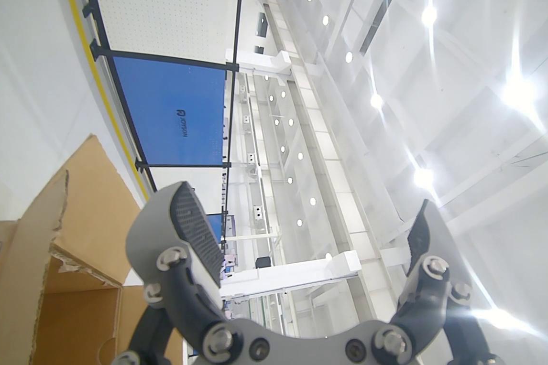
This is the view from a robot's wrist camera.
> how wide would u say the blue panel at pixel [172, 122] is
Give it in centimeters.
91.6 centimeters.
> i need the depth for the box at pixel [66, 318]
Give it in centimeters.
36.2 centimeters.
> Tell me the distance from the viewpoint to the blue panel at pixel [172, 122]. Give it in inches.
94.1 inches.
